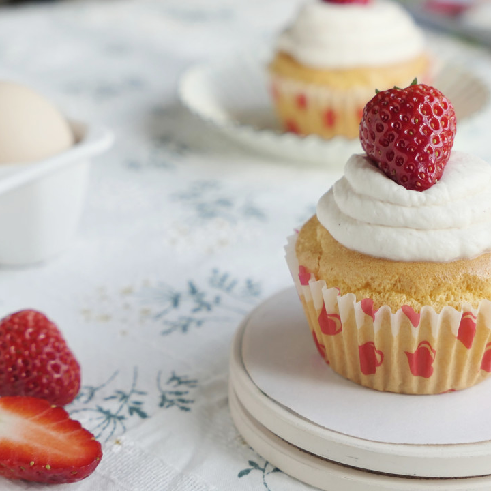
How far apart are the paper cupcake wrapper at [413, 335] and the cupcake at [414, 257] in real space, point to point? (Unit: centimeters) Roughly 2.4 cm.
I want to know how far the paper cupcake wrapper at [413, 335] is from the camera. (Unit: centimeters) Roughly 32.7 cm.
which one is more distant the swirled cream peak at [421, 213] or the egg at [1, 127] The egg.
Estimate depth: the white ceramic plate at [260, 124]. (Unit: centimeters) Roughly 58.0 cm.
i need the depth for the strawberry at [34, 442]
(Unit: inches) Roughly 12.4 in.
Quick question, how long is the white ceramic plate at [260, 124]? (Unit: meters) Roughly 0.155 m.
